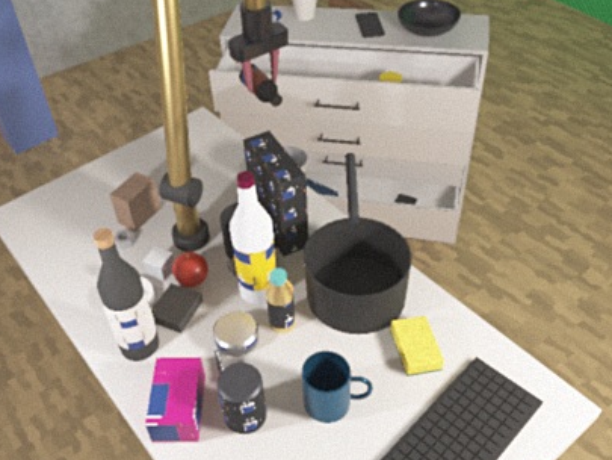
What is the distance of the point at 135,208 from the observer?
146.8 cm

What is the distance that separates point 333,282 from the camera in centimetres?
138.1

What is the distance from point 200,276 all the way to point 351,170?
37.8 cm

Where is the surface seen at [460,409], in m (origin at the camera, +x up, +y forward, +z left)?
(-0.297, 1.166, -0.254)

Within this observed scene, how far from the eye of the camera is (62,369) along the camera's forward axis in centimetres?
235.2

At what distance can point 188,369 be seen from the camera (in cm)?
117.5

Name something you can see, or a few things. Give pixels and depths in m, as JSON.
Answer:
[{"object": "pot", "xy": [357, 270], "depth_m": 1.402}, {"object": "bottle", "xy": [124, 301], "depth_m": 1.143}, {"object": "can", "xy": [236, 333], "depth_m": 1.261}]

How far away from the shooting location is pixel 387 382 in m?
1.224

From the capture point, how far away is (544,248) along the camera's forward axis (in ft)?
8.821

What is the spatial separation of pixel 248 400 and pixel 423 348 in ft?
1.111

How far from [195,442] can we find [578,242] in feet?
6.579

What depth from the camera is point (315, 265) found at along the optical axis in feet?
4.529

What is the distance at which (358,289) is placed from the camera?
136.6 centimetres

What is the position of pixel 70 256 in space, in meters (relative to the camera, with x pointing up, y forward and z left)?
(-0.058, 1.456, 0.514)

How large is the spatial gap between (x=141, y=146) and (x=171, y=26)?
61.8cm
